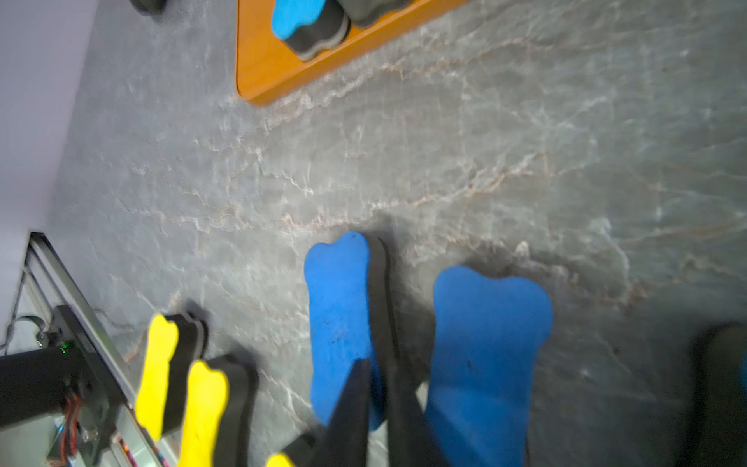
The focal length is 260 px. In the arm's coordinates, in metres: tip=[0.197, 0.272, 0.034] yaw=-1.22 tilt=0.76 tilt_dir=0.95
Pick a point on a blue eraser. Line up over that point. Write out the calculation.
Blue eraser: pixel (339, 315)
Going straight down, the gripper lands at: (376, 376)
Error right in the picture ≈ -0.016 m
Error up in the picture ≈ 0.018 m
Picture right, in the arm's axes = (cos(yaw), sin(yaw)) = (cos(-1.22), sin(-1.22)) = (0.344, -0.939)
Picture up, in the arm's axes = (-sin(yaw), cos(yaw)) = (0.939, 0.344)
Move = error right · picture right + error up · picture up = -0.016 · (0.344, -0.939) + 0.018 · (0.939, 0.344) = (0.011, 0.021) m
Goal = tip + move = (0.197, 0.272) + (0.011, 0.021) = (0.208, 0.293) m
Distance to move = √(0.011² + 0.021²) = 0.024 m
Lined up already (within 0.02 m)? 0.024 ≥ 0.02, so no
